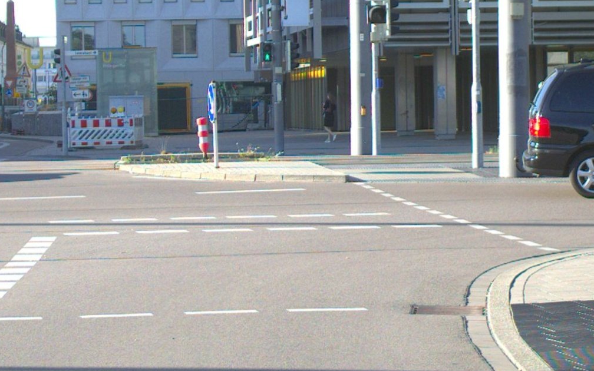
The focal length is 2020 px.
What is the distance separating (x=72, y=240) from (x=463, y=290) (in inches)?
234

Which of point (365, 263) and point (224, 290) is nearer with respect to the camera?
point (224, 290)

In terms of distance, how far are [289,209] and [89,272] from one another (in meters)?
7.74

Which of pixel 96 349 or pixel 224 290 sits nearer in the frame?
pixel 96 349

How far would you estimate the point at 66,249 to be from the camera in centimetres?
1904

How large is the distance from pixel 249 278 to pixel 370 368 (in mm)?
4997

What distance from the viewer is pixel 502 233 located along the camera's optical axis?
2053 cm

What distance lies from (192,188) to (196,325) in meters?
15.0

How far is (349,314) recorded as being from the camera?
13492 mm

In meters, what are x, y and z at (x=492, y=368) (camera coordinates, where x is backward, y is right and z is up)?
(-11.03, 1.06, -0.99)

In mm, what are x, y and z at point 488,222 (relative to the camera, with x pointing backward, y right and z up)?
(-22030, 2082, -398)

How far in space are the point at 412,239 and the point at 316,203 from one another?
525cm

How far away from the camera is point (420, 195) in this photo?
85.2ft

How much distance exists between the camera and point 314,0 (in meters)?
66.7

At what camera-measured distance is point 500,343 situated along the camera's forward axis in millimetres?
12143

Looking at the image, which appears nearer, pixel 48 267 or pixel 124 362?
pixel 124 362

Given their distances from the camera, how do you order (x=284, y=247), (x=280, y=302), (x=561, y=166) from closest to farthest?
(x=280, y=302)
(x=284, y=247)
(x=561, y=166)

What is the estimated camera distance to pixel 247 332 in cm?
1241

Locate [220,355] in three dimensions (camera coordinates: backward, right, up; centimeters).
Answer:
(-1147, -44, -96)

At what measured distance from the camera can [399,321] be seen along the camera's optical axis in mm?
13162

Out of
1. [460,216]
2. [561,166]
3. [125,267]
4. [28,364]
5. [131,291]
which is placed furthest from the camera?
[561,166]

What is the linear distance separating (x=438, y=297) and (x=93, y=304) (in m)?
2.46

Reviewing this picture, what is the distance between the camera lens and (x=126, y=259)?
17826mm
